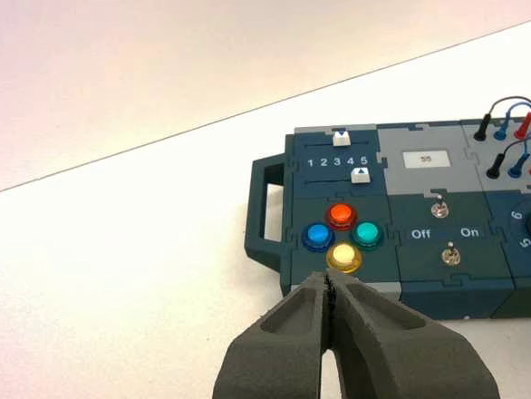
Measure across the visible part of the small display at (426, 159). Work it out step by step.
Actual span ≈ 4.9 cm
Edges: (404, 160), (449, 158)
Apparent span = √((449 − 404)² + (160 − 158)²) = 45 px
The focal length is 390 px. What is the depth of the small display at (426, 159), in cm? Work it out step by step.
Distance = focal length × actual span ÷ apparent span = 390 × 4.9 ÷ 45 = 42.5 cm
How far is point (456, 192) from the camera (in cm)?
40.8
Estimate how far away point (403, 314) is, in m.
0.097
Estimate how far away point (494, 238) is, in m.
0.374
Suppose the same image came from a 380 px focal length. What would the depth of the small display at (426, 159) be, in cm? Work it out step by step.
Distance = focal length × actual span ÷ apparent span = 380 × 4.9 ÷ 45 = 41.4 cm
